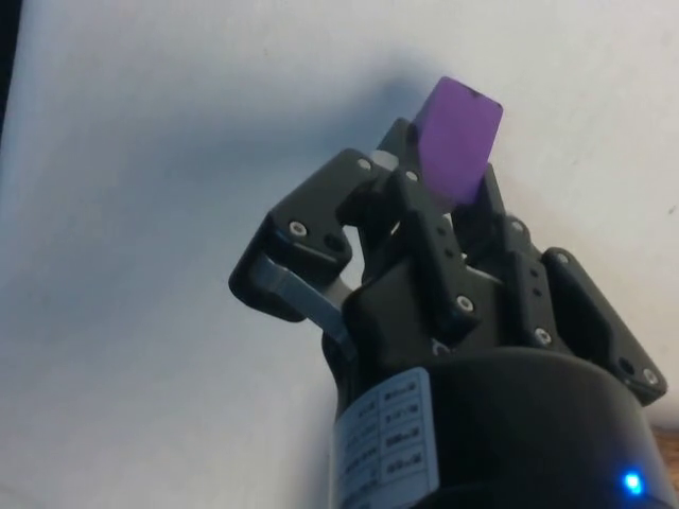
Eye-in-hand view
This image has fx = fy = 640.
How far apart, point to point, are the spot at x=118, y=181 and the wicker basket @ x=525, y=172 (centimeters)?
I can't find the wicker basket in this picture.
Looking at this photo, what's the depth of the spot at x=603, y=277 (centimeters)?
Around 34 cm.
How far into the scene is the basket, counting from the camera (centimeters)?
I can't find the basket in this picture.
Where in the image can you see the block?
x=455, y=140
